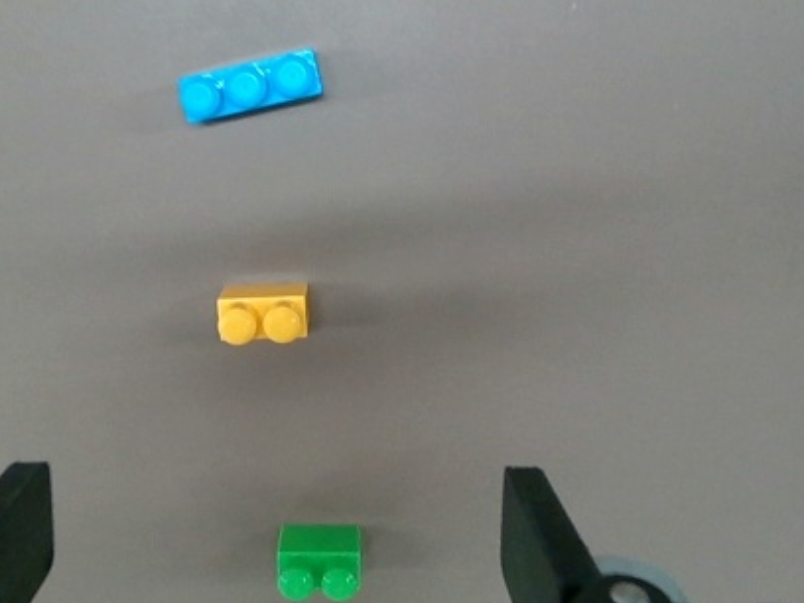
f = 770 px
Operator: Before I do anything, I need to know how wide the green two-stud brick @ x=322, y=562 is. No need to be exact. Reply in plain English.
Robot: The width of the green two-stud brick @ x=322, y=562 is 6 cm.
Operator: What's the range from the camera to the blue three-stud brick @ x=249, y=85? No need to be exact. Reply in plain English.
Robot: From the lens, the blue three-stud brick @ x=249, y=85 is about 51 cm away.
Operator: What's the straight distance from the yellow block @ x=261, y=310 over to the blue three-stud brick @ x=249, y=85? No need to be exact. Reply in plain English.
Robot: A straight line from the yellow block to the blue three-stud brick @ x=249, y=85 would be 16 cm long.
